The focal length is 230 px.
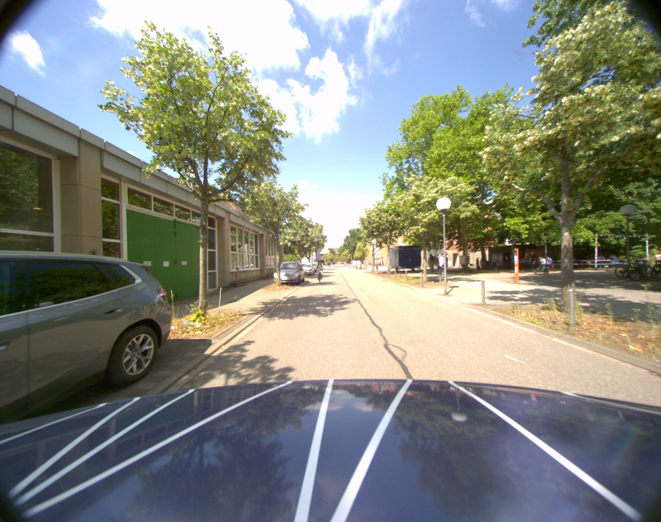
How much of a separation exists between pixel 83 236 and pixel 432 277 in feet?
62.9

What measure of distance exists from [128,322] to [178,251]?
326 inches

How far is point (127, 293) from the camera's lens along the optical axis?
10.3 ft

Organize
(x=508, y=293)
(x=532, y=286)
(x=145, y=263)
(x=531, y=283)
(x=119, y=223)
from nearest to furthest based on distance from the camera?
1. (x=119, y=223)
2. (x=145, y=263)
3. (x=508, y=293)
4. (x=532, y=286)
5. (x=531, y=283)

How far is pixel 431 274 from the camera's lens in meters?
22.2

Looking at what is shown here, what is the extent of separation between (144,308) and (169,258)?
7404mm

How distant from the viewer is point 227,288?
13.5 m

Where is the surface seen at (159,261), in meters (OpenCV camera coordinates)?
(-6.59, -0.07, 8.86)

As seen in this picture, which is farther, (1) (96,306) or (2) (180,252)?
(2) (180,252)

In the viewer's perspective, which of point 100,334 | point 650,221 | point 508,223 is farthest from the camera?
point 650,221

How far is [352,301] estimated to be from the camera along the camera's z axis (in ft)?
31.0

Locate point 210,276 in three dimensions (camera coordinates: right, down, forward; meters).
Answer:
(-6.85, 0.71, 13.09)

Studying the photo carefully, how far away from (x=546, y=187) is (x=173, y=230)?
54.0ft

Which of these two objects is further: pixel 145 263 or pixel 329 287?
pixel 329 287

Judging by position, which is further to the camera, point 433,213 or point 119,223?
point 433,213

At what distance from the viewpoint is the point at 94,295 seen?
274 centimetres

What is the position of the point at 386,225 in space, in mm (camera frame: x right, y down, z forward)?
(4955, -3413, 20817)

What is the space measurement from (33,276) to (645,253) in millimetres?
34216

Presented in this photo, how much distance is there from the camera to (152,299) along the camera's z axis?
3.54m

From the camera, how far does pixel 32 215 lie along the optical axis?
531cm

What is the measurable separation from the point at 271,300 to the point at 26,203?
284 inches

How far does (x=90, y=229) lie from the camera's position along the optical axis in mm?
5923

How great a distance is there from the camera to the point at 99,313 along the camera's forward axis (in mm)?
2622
